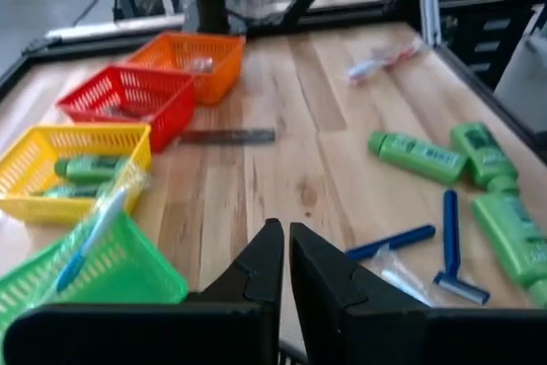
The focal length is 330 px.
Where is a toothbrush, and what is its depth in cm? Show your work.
Pixel: (71, 272)
Edges: (57, 291), (126, 190)
Span in the image = √((126 - 57)² + (291 - 190)²) = 122 px
Real span ≈ 9.6 cm
Depth = focal length × real span / span in the image = 330 × 9.6 / 122 = 26.0 cm
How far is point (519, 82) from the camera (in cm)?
195.8
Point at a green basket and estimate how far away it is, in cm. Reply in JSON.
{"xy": [127, 275], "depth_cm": 30.0}
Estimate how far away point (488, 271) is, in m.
0.271
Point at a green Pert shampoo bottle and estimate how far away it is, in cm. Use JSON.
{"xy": [493, 172], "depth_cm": 31.6}
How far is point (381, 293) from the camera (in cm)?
6.1
